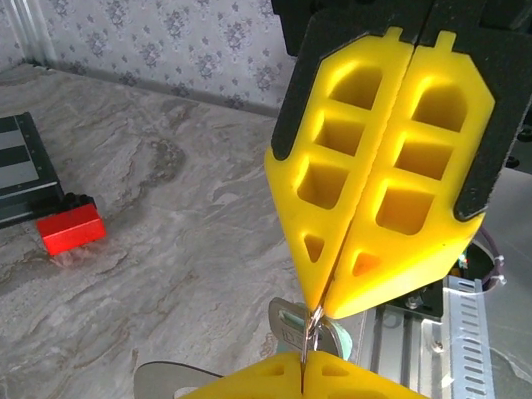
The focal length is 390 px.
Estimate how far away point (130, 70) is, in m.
0.789
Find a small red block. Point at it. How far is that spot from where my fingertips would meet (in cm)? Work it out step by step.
Where the fingertips would meet: pixel (300, 375), depth ≈ 9.3 cm
Small red block: pixel (75, 227), depth ≈ 41.9 cm
Forward = object depth - fingertip depth = 41.9 - 9.3 = 32.6 cm
Right of the fingertips ≈ -23.8 cm
Down from the fingertips ≈ -3.5 cm
Total distance = √(forward² + right² + down²) = √(32.6² + (-23.8)² + (-3.5)²) = 40.5 cm
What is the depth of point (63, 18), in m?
0.749
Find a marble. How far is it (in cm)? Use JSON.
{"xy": [180, 282], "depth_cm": 41.7}
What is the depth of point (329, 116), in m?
0.089
